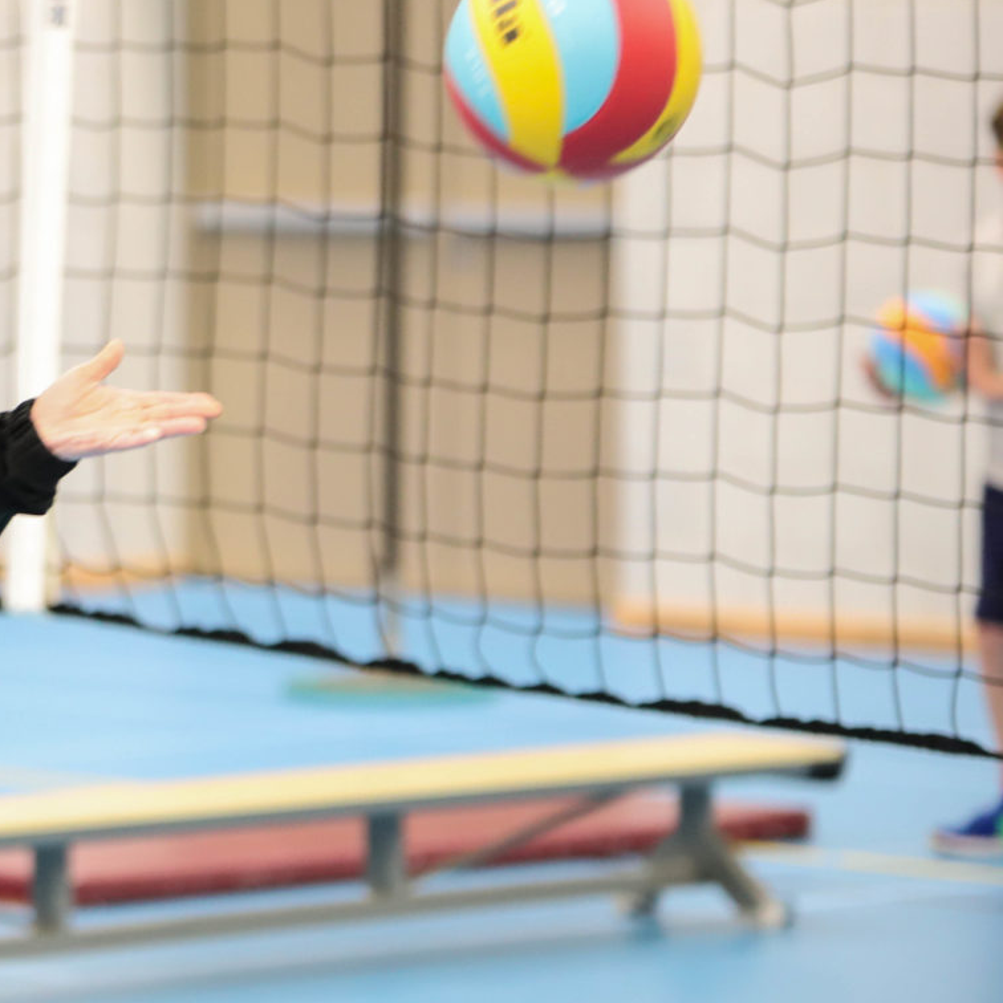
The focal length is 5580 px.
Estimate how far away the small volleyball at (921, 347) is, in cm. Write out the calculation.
Endpoints: (915, 291), (916, 403)
Physical size ≈ 24.7 cm
Size in the image = √((916 - 915)² + (403 - 291)²) = 112 px
Distance from the camera = focal length · physical size / size in the image = 5580 · 24.7 / 112 = 1230.6 cm
